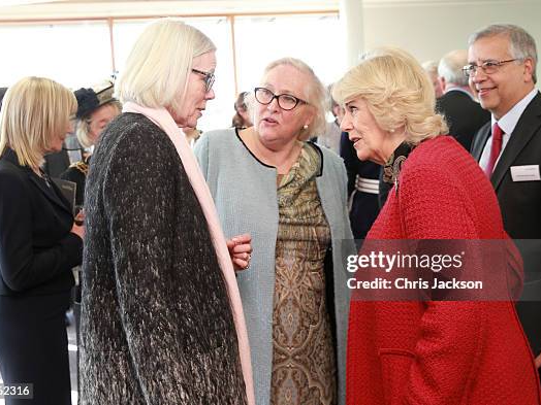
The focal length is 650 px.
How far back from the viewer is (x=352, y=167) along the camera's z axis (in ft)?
11.7

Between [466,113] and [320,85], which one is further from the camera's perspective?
[466,113]

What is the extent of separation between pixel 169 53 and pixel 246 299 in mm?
860

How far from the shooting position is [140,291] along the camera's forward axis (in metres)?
1.20

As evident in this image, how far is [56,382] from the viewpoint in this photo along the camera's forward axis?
220 centimetres

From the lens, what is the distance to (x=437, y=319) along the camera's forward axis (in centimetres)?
135

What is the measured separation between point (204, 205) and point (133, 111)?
0.80 feet

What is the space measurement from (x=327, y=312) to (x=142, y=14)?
8081 millimetres

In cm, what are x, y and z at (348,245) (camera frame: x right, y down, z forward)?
(25, 14, 210)

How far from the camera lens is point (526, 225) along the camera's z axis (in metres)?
2.06

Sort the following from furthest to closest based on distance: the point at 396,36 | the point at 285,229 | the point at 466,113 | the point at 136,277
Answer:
the point at 396,36, the point at 466,113, the point at 285,229, the point at 136,277

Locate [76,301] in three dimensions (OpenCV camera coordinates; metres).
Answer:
(-0.88, 0.45, 2.96)

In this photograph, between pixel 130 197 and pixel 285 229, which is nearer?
pixel 130 197

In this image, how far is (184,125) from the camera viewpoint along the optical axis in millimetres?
1476

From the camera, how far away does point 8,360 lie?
2145 millimetres

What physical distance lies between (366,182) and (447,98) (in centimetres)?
68

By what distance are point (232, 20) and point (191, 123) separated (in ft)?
27.7

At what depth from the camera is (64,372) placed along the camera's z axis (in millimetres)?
2241

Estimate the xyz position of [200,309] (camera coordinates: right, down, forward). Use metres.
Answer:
(-0.14, 0.21, 1.27)

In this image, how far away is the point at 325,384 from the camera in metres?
2.03

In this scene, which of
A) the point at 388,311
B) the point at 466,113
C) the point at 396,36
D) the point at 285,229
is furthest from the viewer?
the point at 396,36

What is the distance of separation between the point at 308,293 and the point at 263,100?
63cm

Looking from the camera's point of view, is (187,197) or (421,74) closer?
(187,197)
